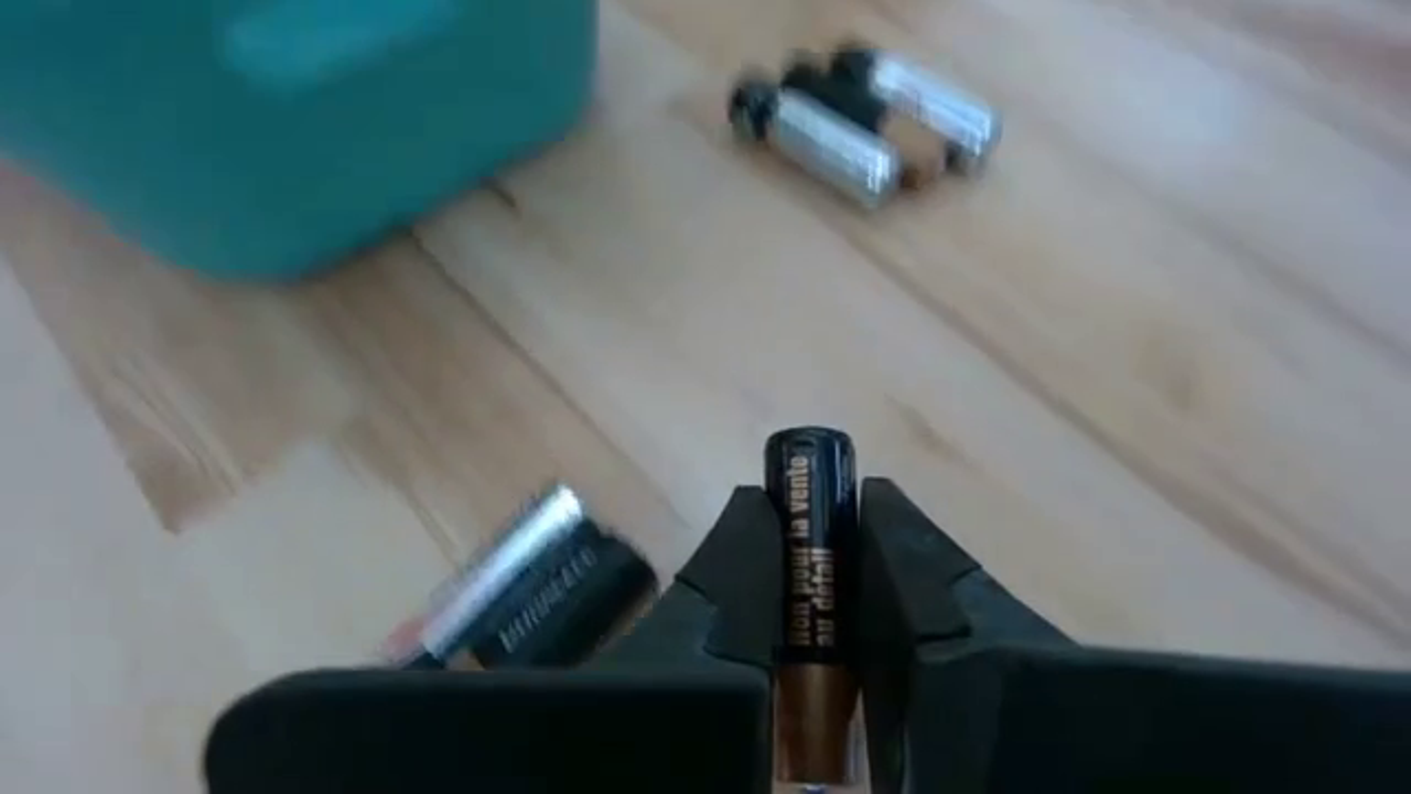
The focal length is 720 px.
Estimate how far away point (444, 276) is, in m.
0.17
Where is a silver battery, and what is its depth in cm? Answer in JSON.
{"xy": [552, 517], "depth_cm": 13.2}
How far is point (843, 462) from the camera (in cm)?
9.8
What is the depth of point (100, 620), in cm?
13.6
